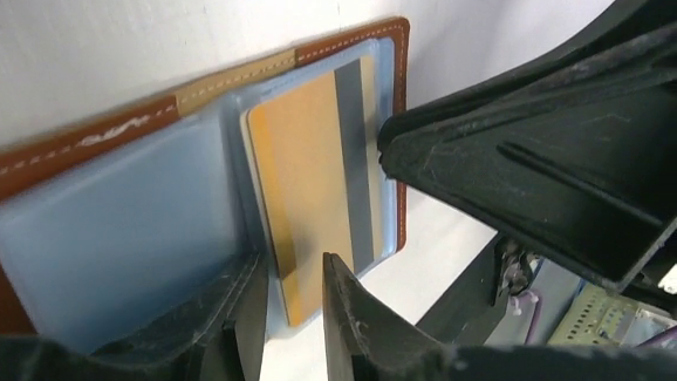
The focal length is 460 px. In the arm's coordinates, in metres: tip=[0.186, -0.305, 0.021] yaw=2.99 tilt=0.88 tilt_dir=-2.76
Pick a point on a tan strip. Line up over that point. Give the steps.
Tan strip: at (199, 92)
Spot straight below the gripper: (288, 254)
Gap right in the picture: about -0.021 m
Gap up in the picture: about 0.056 m
Picture right, in the arm's axes = (cos(yaw), sin(yaw)) = (cos(2.99), sin(2.99)) = (-0.989, 0.151)
Picture up, in the arm's axes = (-sin(yaw), cos(yaw)) = (-0.151, -0.989)
Move = gap right * picture right + gap up * picture up = -0.021 * (-0.989, 0.151) + 0.056 * (-0.151, -0.989) = (0.012, -0.059) m
New position = tip + move = (0.186, -0.305) + (0.012, -0.059) = (0.198, -0.364) m
Distance to move = sqrt(0.012^2 + (-0.059)^2) = 0.060 m
Already lined up (within 0.02 m)? 0.060 >= 0.02, so no
